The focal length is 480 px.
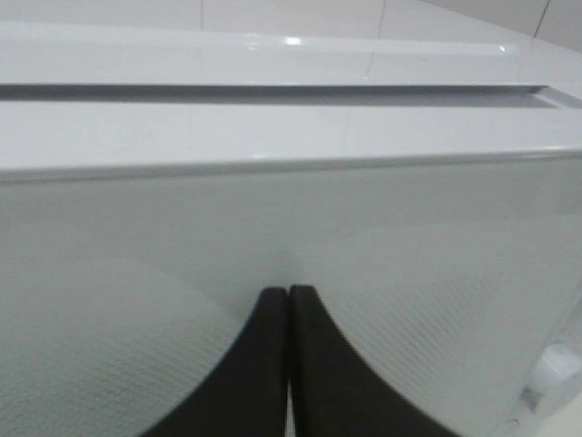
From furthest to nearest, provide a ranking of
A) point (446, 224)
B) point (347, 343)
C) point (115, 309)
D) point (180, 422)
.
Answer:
point (446, 224) > point (115, 309) > point (347, 343) > point (180, 422)

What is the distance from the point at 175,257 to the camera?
110 mm

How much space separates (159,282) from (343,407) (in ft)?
0.19

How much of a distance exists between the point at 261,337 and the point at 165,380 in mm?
50

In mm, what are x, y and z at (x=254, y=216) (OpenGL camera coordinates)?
(-8, 0, -111)

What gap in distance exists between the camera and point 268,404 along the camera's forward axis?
0.237 feet

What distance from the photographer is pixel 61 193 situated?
9.4cm

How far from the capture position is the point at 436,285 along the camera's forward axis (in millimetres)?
145

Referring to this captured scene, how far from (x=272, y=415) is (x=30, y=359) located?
7.2 centimetres

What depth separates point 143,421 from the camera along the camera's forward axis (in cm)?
13.4

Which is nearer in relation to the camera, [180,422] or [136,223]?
[180,422]

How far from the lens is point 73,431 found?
12.8cm

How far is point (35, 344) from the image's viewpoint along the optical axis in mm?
111

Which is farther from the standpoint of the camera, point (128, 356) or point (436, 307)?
point (436, 307)

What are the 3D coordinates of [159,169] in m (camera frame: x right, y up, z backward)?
(-0.027, 0.010, -0.098)

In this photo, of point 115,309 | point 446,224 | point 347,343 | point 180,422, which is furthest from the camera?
point 446,224

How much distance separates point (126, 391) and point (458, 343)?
106 mm

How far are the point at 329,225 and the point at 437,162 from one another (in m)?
0.03

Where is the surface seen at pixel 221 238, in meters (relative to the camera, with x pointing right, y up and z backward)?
(-0.016, -0.004, -0.111)

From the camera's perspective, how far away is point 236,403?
0.07 m

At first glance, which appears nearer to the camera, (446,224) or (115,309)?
(115,309)

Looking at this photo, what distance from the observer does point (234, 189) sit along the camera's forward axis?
0.10 metres
